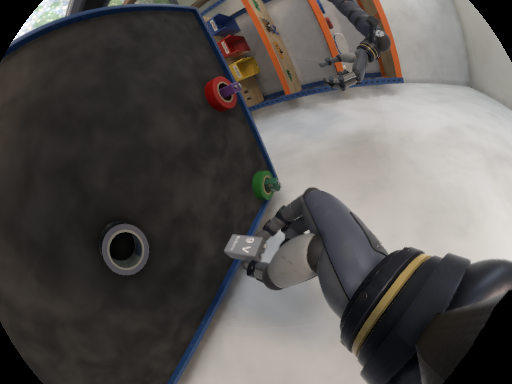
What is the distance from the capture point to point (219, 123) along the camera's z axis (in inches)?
10.73

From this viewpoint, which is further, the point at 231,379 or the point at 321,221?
the point at 231,379

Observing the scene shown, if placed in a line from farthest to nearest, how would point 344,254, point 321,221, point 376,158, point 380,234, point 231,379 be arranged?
point 376,158 → point 380,234 → point 231,379 → point 321,221 → point 344,254

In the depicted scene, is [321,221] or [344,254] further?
[321,221]

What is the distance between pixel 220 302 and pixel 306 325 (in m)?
0.139

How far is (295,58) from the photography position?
1.108m

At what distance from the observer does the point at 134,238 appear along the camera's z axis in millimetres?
146

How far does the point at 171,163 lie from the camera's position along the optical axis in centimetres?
19.7

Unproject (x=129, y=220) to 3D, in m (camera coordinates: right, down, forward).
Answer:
(-0.134, 0.030, 0.147)

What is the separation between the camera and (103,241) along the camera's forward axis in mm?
104

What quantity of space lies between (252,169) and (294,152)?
272 mm

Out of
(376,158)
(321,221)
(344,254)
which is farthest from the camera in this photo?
(376,158)

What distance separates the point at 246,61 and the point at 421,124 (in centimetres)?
131.1

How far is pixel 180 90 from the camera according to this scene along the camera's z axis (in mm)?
202

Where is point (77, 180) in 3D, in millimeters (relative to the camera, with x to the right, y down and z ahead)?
(-166, -11, 99)

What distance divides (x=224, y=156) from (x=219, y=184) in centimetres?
4.9

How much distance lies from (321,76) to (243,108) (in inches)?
49.73

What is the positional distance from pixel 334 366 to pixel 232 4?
79.70 inches

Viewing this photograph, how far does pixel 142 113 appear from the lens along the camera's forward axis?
158 millimetres

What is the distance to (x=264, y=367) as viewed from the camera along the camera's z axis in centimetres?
14.8

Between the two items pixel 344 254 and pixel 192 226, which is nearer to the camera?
pixel 344 254

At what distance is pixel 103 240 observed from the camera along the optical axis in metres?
0.104

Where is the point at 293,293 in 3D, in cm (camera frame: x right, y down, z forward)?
(5.7, 15.5, 22.9)
